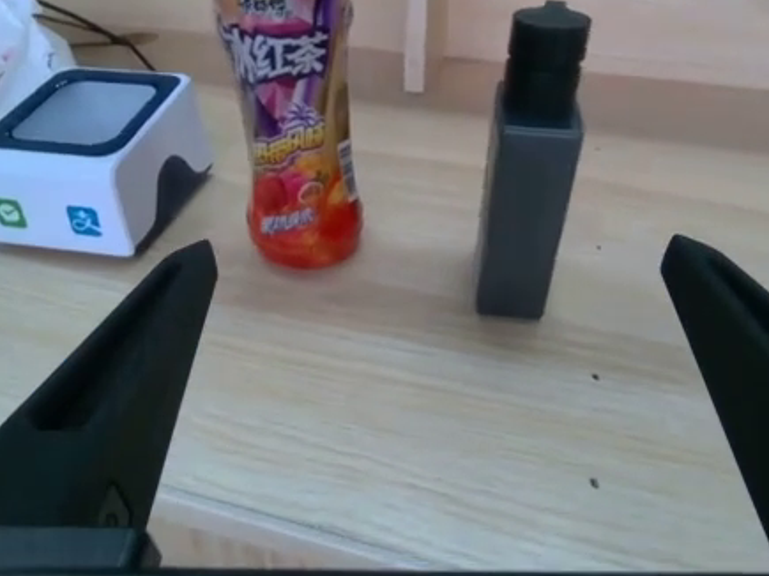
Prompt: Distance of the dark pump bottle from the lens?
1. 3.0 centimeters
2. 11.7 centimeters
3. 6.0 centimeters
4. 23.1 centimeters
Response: 4.

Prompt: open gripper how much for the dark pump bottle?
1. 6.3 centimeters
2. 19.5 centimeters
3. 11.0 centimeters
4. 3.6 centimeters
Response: 4.

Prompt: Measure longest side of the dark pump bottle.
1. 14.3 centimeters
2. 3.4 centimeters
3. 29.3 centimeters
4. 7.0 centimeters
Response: 1.

